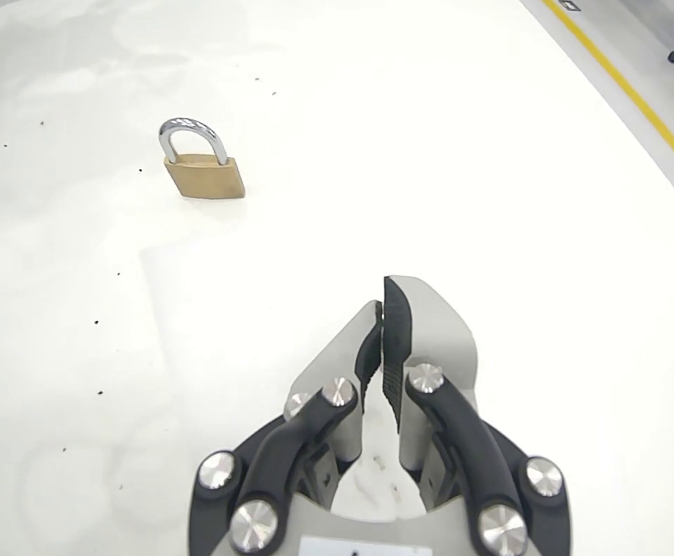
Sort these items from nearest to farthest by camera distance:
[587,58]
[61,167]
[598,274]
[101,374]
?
[101,374], [598,274], [61,167], [587,58]

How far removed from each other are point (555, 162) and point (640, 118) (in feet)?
6.470

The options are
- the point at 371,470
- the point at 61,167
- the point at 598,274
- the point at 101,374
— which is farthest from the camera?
the point at 61,167

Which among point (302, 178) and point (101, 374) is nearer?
point (101, 374)

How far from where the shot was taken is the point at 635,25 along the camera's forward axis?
1971 mm

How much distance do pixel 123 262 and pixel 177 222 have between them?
0.044m

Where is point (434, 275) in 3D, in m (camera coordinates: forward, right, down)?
(0.234, 0.069, -0.002)

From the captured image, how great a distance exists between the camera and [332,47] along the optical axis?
1.092 ft

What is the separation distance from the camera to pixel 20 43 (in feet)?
1.089

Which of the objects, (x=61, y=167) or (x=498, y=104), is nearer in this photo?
(x=61, y=167)

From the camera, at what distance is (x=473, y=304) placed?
0.740 ft

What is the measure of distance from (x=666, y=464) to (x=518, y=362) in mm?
116

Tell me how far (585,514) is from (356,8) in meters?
0.482

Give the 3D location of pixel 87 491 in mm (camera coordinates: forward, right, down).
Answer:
(173, -134, 113)

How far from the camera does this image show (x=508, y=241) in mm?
248

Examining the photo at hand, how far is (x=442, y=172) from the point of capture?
0.273 m

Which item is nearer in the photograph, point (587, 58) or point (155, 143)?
point (155, 143)

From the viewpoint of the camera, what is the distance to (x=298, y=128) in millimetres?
287

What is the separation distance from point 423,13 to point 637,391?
413mm

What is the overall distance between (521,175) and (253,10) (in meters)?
0.314

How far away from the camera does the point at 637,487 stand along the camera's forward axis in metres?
0.179

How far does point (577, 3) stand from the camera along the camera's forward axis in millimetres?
1997

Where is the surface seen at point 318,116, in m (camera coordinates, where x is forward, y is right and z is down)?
(0.293, -0.015, -0.136)
